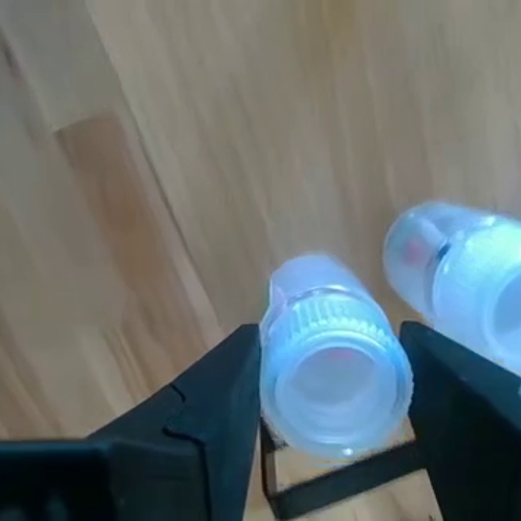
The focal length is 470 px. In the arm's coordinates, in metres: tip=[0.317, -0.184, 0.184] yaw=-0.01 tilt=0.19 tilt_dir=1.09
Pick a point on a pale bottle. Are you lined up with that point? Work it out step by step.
Pale bottle: at (335, 379)
Where the gripper would land: (337, 340)
Offset right in the image: about -0.003 m
Offset up in the image: about -0.003 m
Image right, in the arm's axes = (cos(yaw), sin(yaw)) = (cos(-0.01), sin(-0.01)) = (1.000, -0.010)
Image up, in the arm's axes = (-sin(yaw), cos(yaw)) = (0.010, 1.000)
Move = offset right * image right + offset up * image up = -0.003 * (1.000, -0.010) + (-0.003) * (0.010, 1.000) = (-0.003, -0.003) m
New position = tip + move = (0.317, -0.184) + (-0.003, -0.003) = (0.314, -0.187) m
Length of the move = sqrt((-0.003)^2 + (-0.003)^2) = 0.004 m
Lined up (within 0.02 m)? 0.004 < 0.02, so yes
